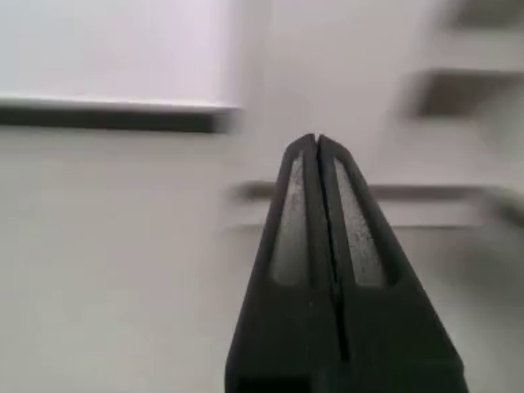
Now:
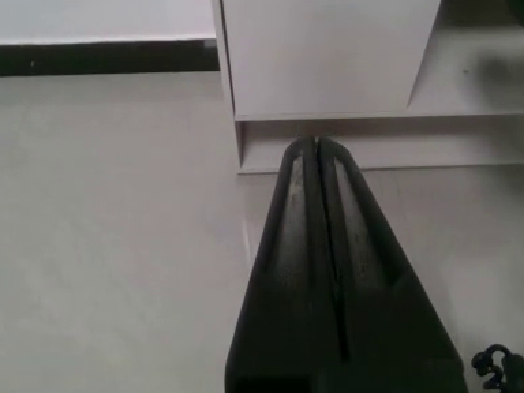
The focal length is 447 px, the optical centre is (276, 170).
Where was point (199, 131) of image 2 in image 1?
[206, 186]
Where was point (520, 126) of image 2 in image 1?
[468, 196]
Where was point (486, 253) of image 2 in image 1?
[441, 299]
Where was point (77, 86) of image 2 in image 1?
[97, 139]
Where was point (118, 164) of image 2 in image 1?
[135, 211]
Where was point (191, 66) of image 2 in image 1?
[199, 128]
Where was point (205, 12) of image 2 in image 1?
[217, 87]
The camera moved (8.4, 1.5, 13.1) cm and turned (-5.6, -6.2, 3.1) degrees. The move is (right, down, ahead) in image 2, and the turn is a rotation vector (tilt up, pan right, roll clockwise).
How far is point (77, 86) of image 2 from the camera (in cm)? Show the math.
Same point in image 1: (97, 139)
Lens distortion: small
With the camera's turn undone = (97, 139) rotated by (5.6, 6.2, -3.1) degrees = (147, 105)
Parallax in x = 147 - 77 = 70 px
Pixels from centre = 147 - 276 = -129 px
Depth = (focal length * move right - pixels from centre * move ahead) / parallax = (447 * 8.4 - (-129) * 13.1) / 70 = (3754.8 - (-1689.9)) / 70 = 5444.7 / 70 = 77.8 cm
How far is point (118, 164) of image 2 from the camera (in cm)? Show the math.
Same point in image 1: (135, 211)
Lens distortion: small
With the camera's turn undone = (135, 211) rotated by (5.6, 6.2, -3.1) degrees = (188, 173)
Parallax in x = 188 - 118 = 70 px
Pixels from centre = 188 - 276 = -88 px
Depth = (focal length * move right - pixels from centre * move ahead) / parallax = (447 * 8.4 - (-88) * 13.1) / 70 = (3754.8 - (-1152.8)) / 70 = 4907.6 / 70 = 70.1 cm
